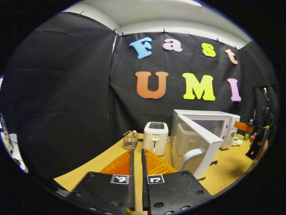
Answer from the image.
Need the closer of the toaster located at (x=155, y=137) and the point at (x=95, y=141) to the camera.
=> The toaster located at (x=155, y=137).
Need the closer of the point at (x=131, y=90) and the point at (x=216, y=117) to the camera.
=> The point at (x=216, y=117).
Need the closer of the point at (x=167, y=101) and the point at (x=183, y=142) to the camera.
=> The point at (x=183, y=142).
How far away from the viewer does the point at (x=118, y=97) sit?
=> 93.6 centimetres.
